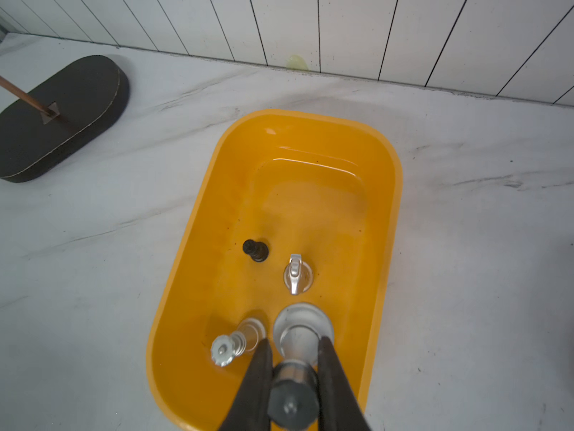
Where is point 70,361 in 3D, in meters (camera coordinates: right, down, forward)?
(-0.231, 0.145, 0.264)

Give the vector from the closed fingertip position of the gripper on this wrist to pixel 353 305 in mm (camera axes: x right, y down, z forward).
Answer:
(59, 27, 129)

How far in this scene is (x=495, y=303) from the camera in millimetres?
211

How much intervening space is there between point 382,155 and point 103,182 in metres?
0.341

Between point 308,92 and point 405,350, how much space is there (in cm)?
28.1

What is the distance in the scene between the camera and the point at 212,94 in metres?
0.330

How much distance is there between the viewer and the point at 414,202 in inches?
9.70

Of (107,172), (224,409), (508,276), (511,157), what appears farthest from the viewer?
(107,172)

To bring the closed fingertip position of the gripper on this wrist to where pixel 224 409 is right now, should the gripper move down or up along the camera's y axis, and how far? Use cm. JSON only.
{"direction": "down", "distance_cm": 9.2}

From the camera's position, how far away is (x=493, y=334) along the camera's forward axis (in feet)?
0.674

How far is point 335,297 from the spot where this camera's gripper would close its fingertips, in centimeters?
14.6

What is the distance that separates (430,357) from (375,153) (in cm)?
17.5

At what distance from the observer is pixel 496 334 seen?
0.673 feet

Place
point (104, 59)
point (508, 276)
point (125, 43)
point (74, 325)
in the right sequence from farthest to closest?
1. point (125, 43)
2. point (104, 59)
3. point (74, 325)
4. point (508, 276)

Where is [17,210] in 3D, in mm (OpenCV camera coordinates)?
(-358, -7, 331)

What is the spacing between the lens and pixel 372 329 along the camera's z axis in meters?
0.168

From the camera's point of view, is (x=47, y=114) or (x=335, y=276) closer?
(x=335, y=276)

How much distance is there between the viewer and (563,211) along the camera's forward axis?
22.1cm

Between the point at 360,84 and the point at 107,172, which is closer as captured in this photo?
the point at 360,84

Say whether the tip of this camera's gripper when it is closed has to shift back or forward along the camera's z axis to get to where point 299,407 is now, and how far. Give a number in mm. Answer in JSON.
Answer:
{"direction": "back", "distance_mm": 18}

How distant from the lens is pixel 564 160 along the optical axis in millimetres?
232

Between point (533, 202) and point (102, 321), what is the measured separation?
46.0 cm

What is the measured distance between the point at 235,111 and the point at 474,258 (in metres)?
0.309

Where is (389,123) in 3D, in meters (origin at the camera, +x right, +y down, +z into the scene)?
(0.116, -0.097, 0.269)

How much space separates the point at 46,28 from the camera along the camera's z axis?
1.376 ft

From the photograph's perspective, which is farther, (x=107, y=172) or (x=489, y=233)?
(x=107, y=172)

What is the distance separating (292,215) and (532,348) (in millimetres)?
237
